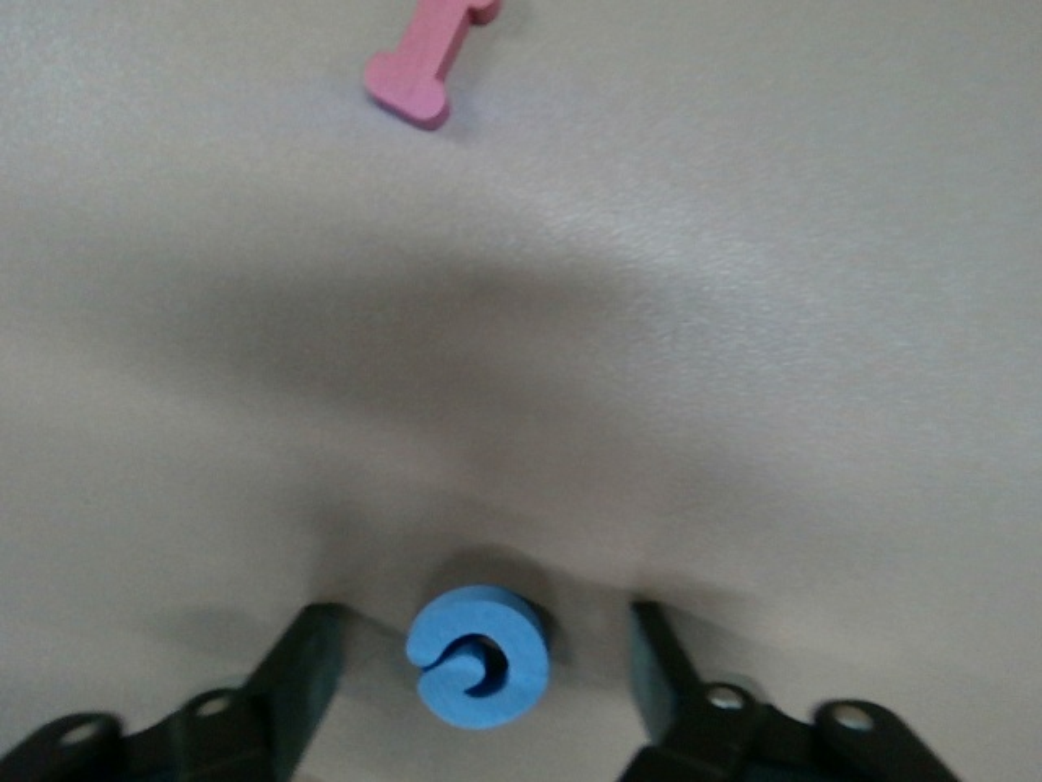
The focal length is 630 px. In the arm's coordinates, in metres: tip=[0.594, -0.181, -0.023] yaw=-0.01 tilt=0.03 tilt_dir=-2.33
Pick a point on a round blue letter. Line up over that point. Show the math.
Round blue letter: pixel (477, 654)
Going straight down, the gripper lands at: (483, 623)
Error right in the picture ≈ 0.001 m
Error up in the picture ≈ 0.007 m (as if seen from straight overhead; perspective puts the point's pixel below the landing spot)
Picture right, in the arm's axes = (cos(yaw), sin(yaw)) = (cos(-0.01), sin(-0.01)) = (1.000, -0.010)
Picture up, in the arm's axes = (-sin(yaw), cos(yaw)) = (0.010, 1.000)
Move = error right × picture right + error up × picture up = 0.001 × (1.000, -0.010) + 0.007 × (0.010, 1.000) = (0.001, 0.007) m
Goal = tip + move = (0.594, -0.181) + (0.001, 0.007) = (0.595, -0.174) m
Length of the move = √(0.001² + 0.007²) = 0.007 m
Lined up to begin with (within 0.02 m)? 0.007 < 0.02, so yes
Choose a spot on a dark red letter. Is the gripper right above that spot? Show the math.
Dark red letter: pixel (429, 62)
Going straight down, the gripper lands at: (483, 623)
Error right in the picture ≈ -0.006 m
Error up in the picture ≈ 0.129 m
Picture right, in the arm's axes = (cos(yaw), sin(yaw)) = (cos(-0.01), sin(-0.01)) = (1.000, -0.010)
Picture up, in the arm's axes = (-sin(yaw), cos(yaw)) = (0.010, 1.000)
Move = error right × picture right + error up × picture up = -0.006 × (1.000, -0.010) + 0.129 × (0.010, 1.000) = (-0.005, 0.129) m
Goal = tip + move = (0.594, -0.181) + (-0.005, 0.129) = (0.589, -0.052) m
Length of the move = √((-0.005)² + 0.129²) = 0.129 m
Lined up (within 0.02 m)? 0.129 ≥ 0.02, so no
